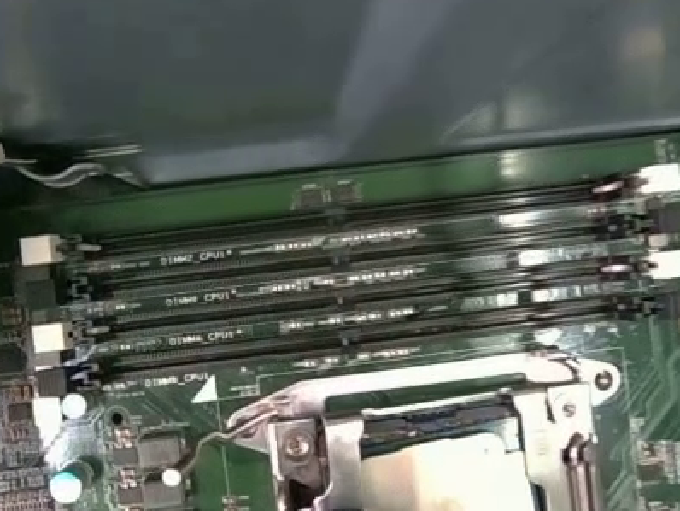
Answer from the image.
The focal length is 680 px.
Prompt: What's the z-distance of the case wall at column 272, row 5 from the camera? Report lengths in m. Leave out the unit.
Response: 0.082

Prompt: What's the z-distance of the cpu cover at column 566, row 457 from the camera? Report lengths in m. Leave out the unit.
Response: 0.174

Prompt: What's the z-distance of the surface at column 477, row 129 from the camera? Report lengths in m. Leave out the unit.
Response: 0.162

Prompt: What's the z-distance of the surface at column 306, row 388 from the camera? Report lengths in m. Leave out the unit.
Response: 0.171

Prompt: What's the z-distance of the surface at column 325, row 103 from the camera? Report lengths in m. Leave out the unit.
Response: 0.127

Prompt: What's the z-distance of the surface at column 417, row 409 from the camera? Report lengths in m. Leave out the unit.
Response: 0.172

